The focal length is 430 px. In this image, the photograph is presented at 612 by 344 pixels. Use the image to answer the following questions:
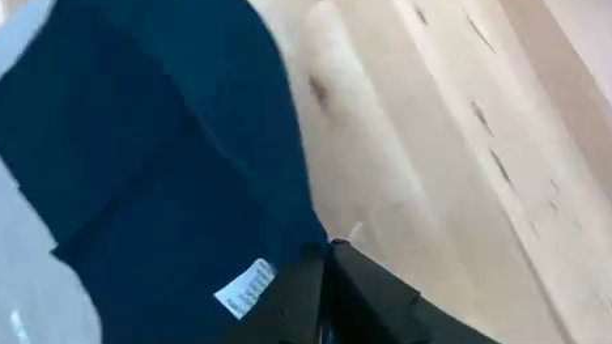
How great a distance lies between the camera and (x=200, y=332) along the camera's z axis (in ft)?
1.186

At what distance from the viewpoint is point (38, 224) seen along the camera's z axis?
16.91 inches

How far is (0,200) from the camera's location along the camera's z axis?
17.76 inches

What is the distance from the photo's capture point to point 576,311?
0.282 metres

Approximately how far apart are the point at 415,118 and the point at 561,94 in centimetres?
9.7

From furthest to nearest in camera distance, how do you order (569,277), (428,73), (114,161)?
1. (114,161)
2. (428,73)
3. (569,277)

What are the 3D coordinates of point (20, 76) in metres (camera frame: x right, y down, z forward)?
(-0.322, -0.108, 0.462)

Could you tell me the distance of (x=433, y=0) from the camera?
0.334 m

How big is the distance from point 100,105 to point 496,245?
38.0 cm

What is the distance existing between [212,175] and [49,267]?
21.1 cm

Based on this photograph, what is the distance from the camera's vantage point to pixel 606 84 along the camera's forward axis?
11.52 inches

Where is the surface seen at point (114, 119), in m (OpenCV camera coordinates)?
(-0.190, -0.052, 0.412)

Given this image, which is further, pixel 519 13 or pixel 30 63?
pixel 30 63

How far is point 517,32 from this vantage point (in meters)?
0.313

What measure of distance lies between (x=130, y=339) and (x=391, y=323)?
0.386 metres

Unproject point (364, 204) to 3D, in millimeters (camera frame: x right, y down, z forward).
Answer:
(44, 26, 332)

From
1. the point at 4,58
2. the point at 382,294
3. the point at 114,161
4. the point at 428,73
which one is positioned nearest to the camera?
the point at 382,294

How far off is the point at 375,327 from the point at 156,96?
0.378m

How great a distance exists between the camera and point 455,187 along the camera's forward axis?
31.3 cm

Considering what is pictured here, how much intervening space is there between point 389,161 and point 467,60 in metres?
0.092

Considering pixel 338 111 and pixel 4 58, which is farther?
pixel 4 58

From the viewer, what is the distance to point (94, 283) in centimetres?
39.8
